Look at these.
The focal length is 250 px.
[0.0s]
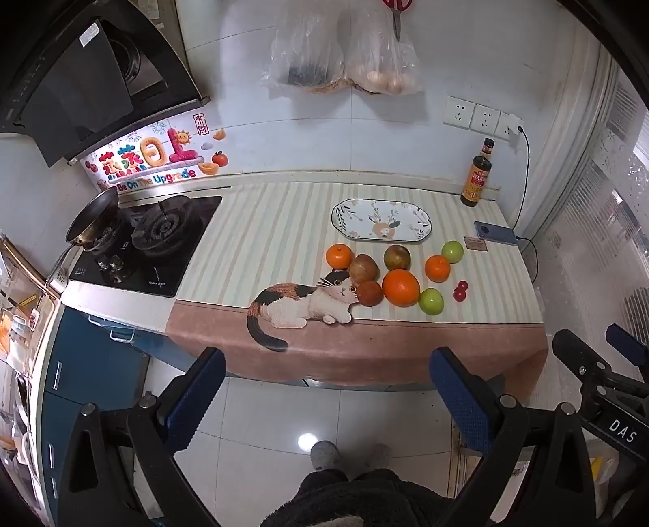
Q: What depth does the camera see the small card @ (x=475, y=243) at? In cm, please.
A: Approx. 62.3 cm
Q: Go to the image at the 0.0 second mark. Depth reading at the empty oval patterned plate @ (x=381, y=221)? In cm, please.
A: Approx. 66.6 cm
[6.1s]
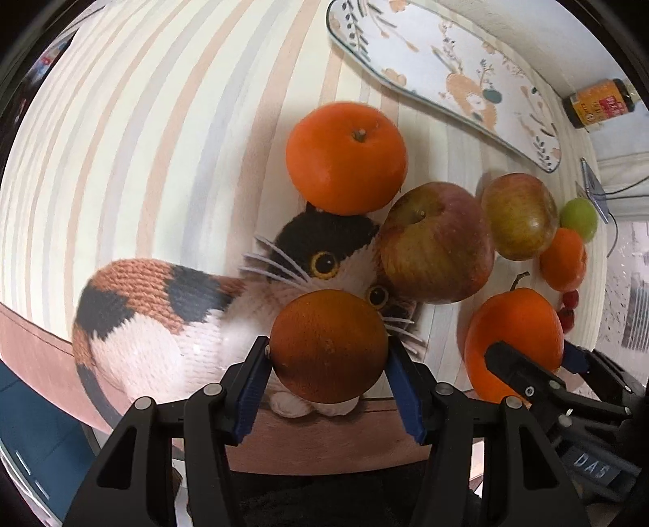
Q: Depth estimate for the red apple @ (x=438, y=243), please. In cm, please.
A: Approx. 10.2 cm
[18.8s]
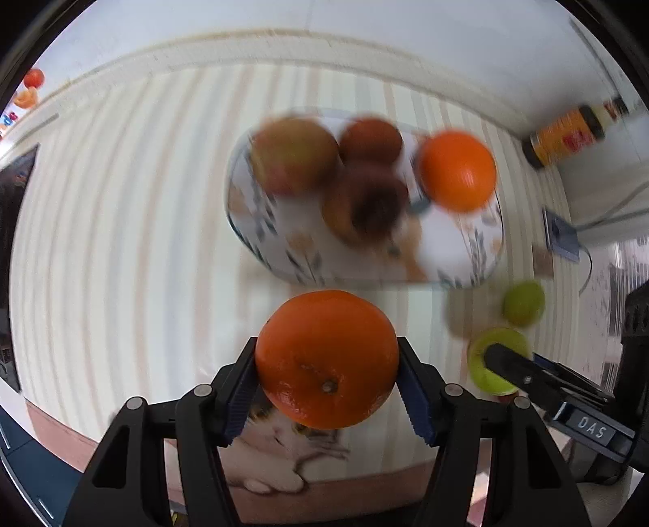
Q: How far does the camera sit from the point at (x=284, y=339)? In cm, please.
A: Approx. 8.5 cm
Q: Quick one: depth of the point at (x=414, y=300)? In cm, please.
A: Approx. 21.9 cm
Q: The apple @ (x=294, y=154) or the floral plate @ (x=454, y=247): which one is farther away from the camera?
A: The floral plate
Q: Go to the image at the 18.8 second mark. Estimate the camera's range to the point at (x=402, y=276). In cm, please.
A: Approx. 19.6 cm
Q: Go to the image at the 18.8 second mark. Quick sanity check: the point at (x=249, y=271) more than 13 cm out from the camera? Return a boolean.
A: True
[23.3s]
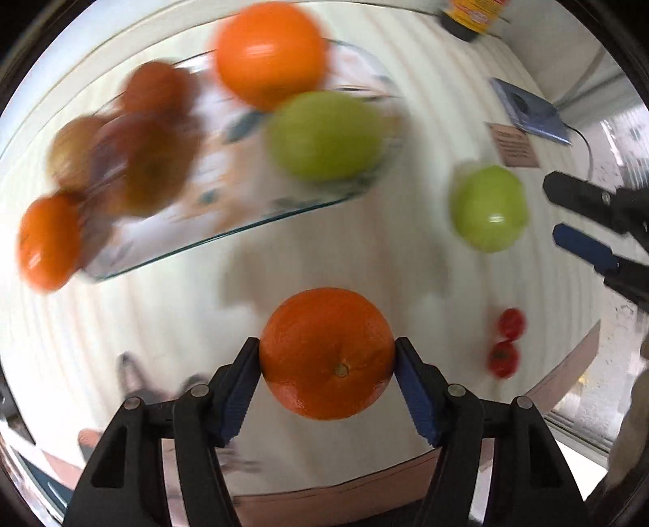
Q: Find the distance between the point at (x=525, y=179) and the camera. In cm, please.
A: Approx. 17.1 cm
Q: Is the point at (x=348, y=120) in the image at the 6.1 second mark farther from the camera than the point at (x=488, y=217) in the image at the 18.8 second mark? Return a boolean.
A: False
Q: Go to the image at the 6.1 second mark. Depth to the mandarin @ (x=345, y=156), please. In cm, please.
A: Approx. 9.9 cm
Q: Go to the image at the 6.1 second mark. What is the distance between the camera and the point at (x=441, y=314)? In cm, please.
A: Approx. 16.3 cm
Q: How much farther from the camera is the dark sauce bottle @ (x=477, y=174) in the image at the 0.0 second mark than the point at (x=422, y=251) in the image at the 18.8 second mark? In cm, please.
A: 39.0 cm
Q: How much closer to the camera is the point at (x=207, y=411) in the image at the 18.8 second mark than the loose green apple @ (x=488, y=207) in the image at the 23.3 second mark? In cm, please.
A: 5.7 cm
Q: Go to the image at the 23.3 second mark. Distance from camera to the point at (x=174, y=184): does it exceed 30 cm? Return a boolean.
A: False
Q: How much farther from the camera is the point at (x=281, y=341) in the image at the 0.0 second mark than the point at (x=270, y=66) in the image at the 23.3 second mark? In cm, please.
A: 42.4 cm
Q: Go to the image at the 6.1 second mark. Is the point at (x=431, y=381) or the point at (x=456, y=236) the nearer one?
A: The point at (x=431, y=381)
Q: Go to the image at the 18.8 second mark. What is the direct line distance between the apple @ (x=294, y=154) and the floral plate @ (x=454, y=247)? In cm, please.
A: Approx. 17.7 cm
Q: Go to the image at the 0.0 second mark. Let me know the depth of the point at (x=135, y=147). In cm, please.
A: Approx. 62.8 cm
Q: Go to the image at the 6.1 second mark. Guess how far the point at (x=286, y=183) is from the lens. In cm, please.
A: Approx. 13.8 cm
